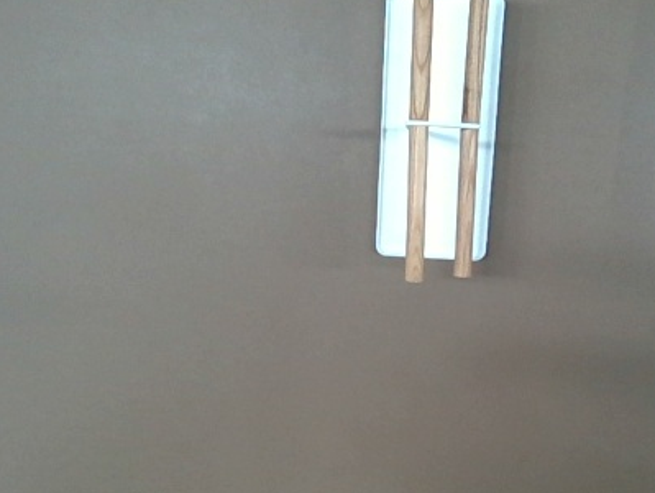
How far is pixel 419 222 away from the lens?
1.602ft

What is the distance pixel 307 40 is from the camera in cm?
60.9

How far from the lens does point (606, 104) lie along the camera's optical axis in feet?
1.875

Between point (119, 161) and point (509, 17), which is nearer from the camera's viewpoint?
point (509, 17)

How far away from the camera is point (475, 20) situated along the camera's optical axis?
19.08 inches

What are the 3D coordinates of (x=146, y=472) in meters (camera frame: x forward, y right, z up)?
(0.694, -0.195, -0.246)

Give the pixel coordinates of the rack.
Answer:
(439,130)

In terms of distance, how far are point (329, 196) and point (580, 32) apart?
0.900ft

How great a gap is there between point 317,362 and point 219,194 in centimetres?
19.3

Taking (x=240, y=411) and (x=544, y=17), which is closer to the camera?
(x=544, y=17)

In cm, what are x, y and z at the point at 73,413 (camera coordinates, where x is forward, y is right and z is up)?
(69.8, -27.1, -18.0)

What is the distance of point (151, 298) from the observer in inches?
26.25

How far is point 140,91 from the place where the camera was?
25.22 inches

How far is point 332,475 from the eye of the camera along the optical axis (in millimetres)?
661

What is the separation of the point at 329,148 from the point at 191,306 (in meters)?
0.212

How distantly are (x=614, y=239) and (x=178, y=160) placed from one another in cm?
42.8

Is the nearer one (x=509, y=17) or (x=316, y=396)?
(x=509, y=17)

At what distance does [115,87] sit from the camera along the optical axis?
644 millimetres
